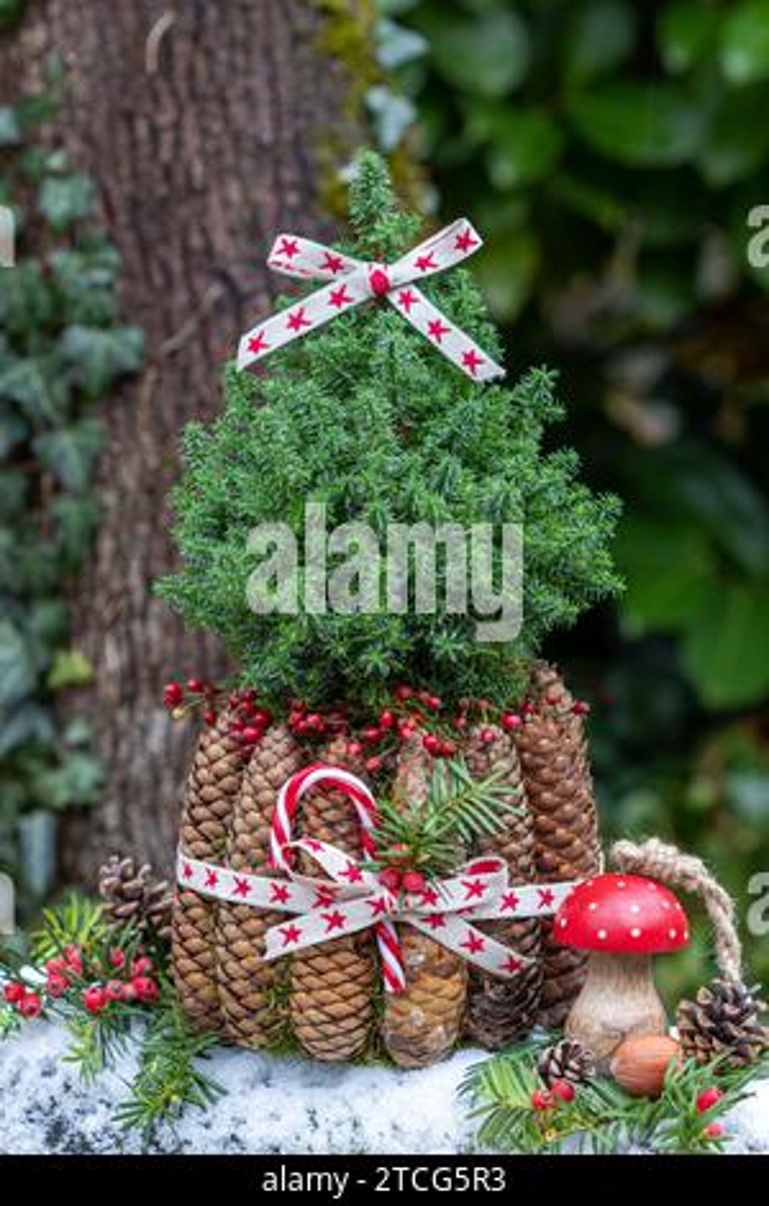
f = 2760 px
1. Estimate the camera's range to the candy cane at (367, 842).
approx. 97 cm
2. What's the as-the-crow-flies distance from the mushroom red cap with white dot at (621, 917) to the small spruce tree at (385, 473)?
approx. 18 cm
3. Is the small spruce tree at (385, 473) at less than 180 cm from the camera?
yep
